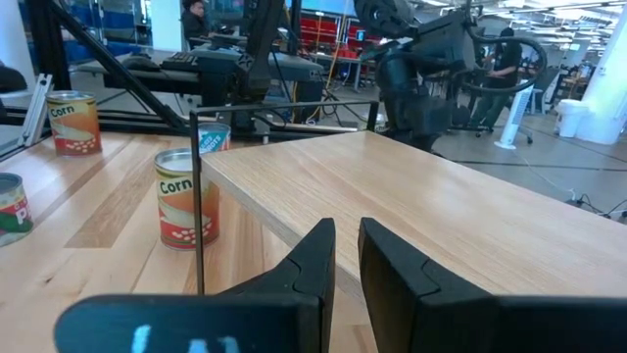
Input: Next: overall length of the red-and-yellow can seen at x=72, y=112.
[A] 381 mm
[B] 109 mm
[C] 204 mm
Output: [B] 109 mm
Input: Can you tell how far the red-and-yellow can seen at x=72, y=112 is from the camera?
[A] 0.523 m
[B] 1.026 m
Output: [A] 0.523 m
